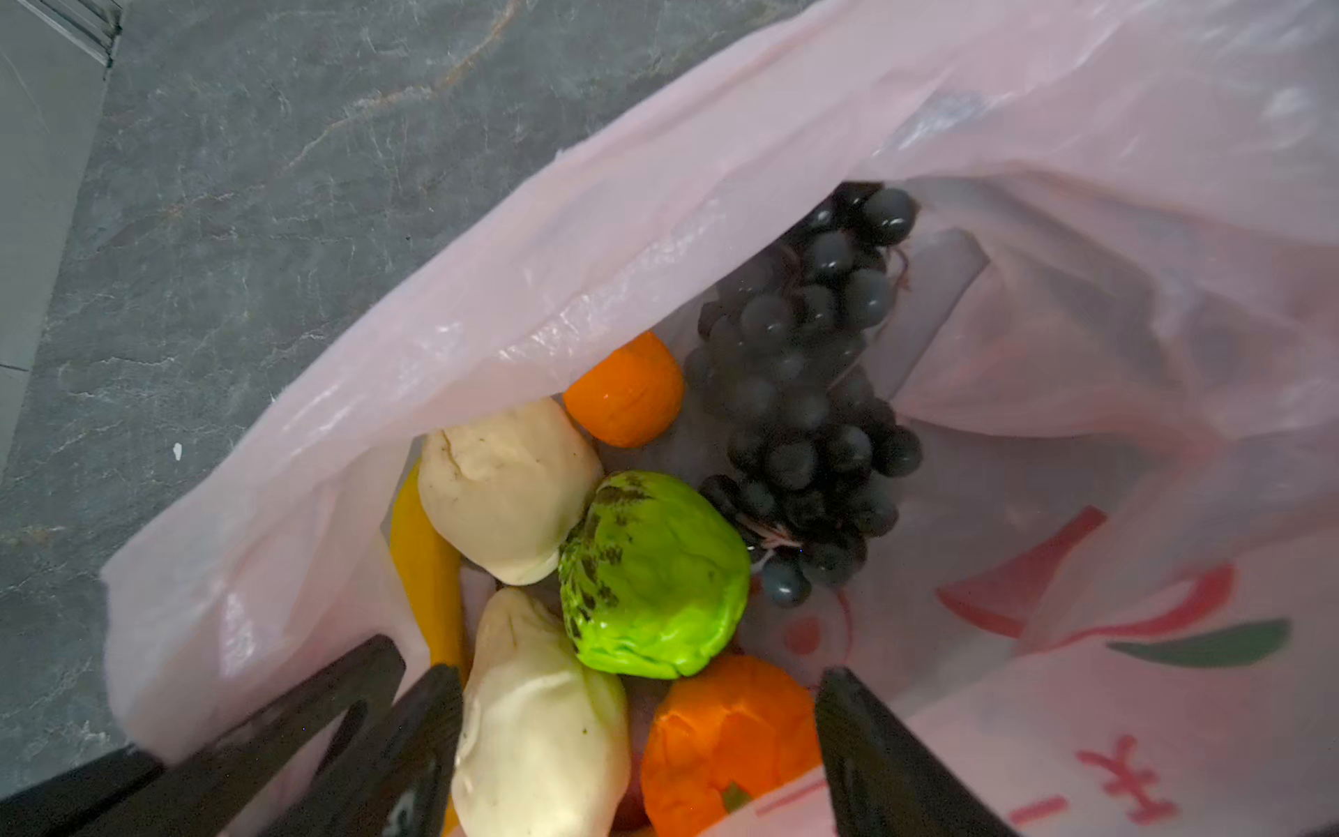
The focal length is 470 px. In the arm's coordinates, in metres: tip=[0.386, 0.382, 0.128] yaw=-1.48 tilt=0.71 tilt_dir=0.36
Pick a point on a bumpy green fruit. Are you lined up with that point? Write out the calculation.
Bumpy green fruit: at (653, 565)
Going straight down, the gripper lands at: (676, 627)
Gap right in the picture ≈ -0.006 m
Gap up in the picture ≈ 0.019 m
Picture right, in the arm's axes = (cos(yaw), sin(yaw)) = (cos(-1.48), sin(-1.48)) = (0.091, -0.996)
Picture up, in the arm's axes = (-sin(yaw), cos(yaw)) = (0.996, 0.091)
Move = gap right · picture right + gap up · picture up = -0.006 · (0.091, -0.996) + 0.019 · (0.996, 0.091) = (0.018, 0.008) m
Goal = tip + move = (0.386, 0.382) + (0.018, 0.008) = (0.404, 0.390) m
Length of the move = √(0.018² + 0.008²) = 0.01970 m
Lined up (within 0.02 m)? 0.01970 < 0.02, so yes
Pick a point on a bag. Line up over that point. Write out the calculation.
Bag: at (1090, 614)
Going straight down, the gripper lands at: (676, 627)
Gap right in the picture ≈ 0.112 m
Gap up in the picture ≈ 0.007 m
Picture right, in the arm's axes = (cos(yaw), sin(yaw)) = (cos(-1.48), sin(-1.48)) = (0.091, -0.996)
Picture up, in the arm's axes = (-sin(yaw), cos(yaw)) = (0.996, 0.091)
Move = gap right · picture right + gap up · picture up = 0.112 · (0.091, -0.996) + 0.007 · (0.996, 0.091) = (0.017, -0.111) m
Goal = tip + move = (0.386, 0.382) + (0.017, -0.111) = (0.403, 0.271) m
Length of the move = √(0.017² + (-0.111)²) = 0.112 m
Lined up before the move (within 0.02 m)? 0.112 ≥ 0.02, so no
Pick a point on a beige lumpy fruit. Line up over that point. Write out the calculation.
Beige lumpy fruit: at (509, 472)
Going straight down, the gripper lands at: (676, 627)
Gap right in the picture ≈ -0.059 m
Gap up in the picture ≈ 0.048 m
Picture right, in the arm's axes = (cos(yaw), sin(yaw)) = (cos(-1.48), sin(-1.48)) = (0.091, -0.996)
Picture up, in the arm's axes = (-sin(yaw), cos(yaw)) = (0.996, 0.091)
Move = gap right · picture right + gap up · picture up = -0.059 · (0.091, -0.996) + 0.048 · (0.996, 0.091) = (0.042, 0.063) m
Goal = tip + move = (0.386, 0.382) + (0.042, 0.063) = (0.428, 0.445) m
Length of the move = √(0.042² + 0.063²) = 0.076 m
Lined up before the move (within 0.02 m)? 0.076 ≥ 0.02, so no
